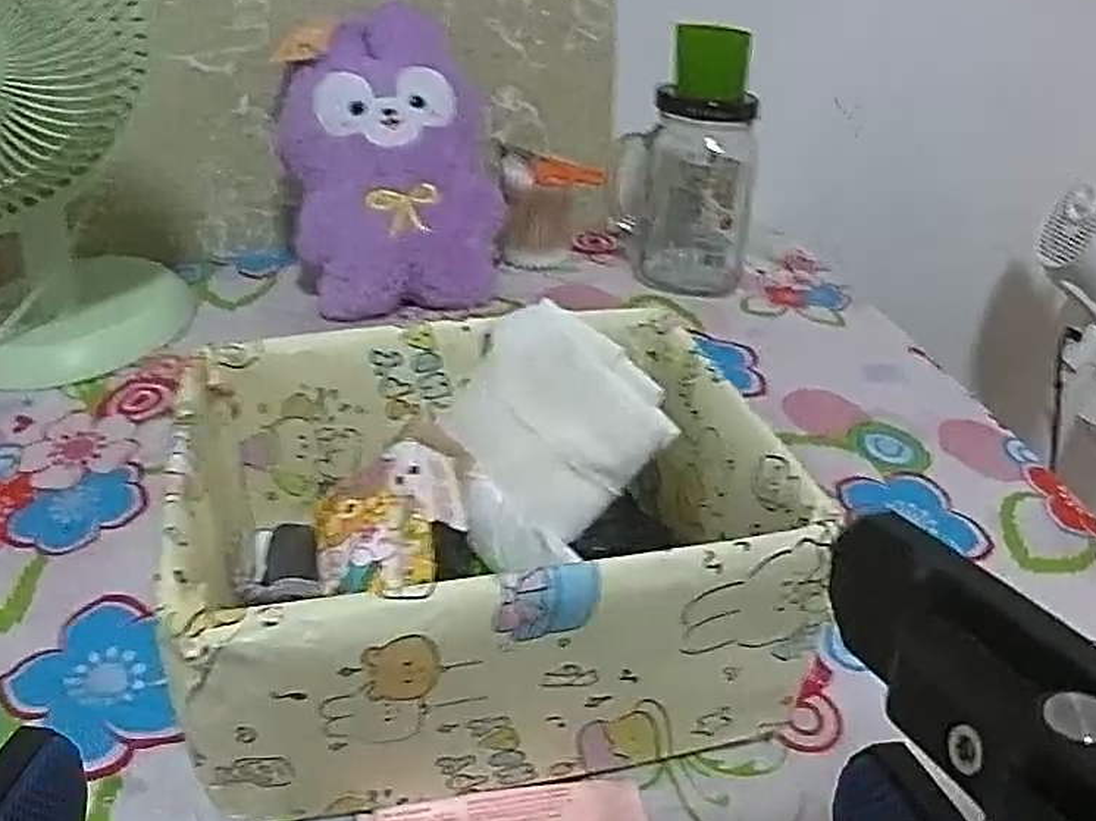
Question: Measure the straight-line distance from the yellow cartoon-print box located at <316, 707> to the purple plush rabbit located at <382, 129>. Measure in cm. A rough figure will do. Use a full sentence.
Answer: The segment joining the yellow cartoon-print box located at <316, 707> and the purple plush rabbit located at <382, 129> has a length of 43 centimetres.

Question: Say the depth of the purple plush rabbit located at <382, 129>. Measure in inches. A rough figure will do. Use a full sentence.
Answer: Relative to the camera, the purple plush rabbit located at <382, 129> sits at a depth of 22 inches.

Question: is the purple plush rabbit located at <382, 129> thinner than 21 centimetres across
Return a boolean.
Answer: true

